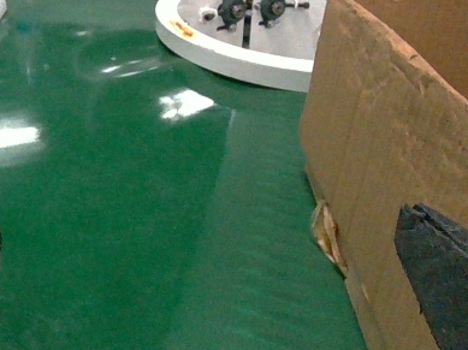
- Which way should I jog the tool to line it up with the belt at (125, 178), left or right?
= left
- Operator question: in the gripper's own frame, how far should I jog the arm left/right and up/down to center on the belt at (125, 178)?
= 4.7 centimetres to the left; 24.5 centimetres down.
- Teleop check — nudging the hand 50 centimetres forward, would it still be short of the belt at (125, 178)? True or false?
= False.
